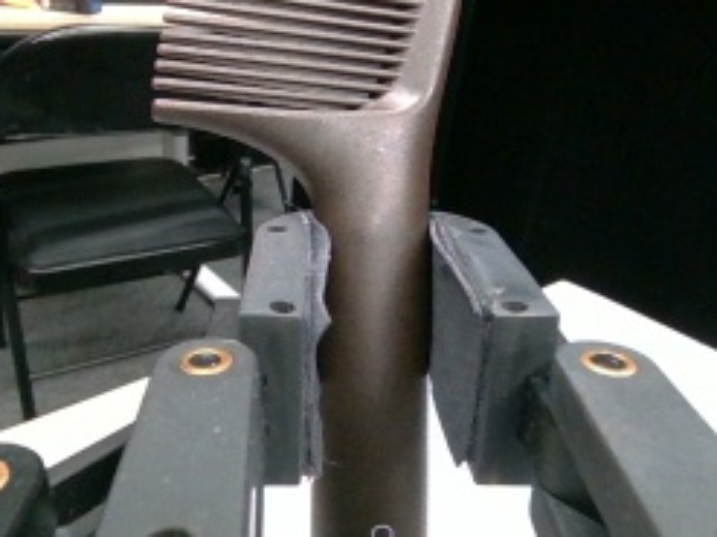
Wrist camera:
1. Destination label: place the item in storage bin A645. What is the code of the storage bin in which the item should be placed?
The item should be placed in storage bin A645.
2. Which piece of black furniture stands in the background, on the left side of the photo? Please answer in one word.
Chair
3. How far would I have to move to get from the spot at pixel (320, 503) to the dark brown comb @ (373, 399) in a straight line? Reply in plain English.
The dark brown comb @ (373, 399) lies at a distance from the spot at pixel (320, 503) of about 21 mm.
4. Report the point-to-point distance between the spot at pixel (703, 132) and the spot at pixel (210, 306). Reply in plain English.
In the real scene, the spot at pixel (703, 132) and the spot at pixel (210, 306) are separated by 1142 mm, point to point.
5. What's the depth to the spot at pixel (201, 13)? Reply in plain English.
The depth of the spot at pixel (201, 13) is 104 mm.
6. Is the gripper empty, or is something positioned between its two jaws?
The gripper is not empty, as an object is positioned between its two jaws.
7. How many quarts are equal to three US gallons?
Three US gallons are equal to twelve quarts.
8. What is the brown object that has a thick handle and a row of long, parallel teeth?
A comb
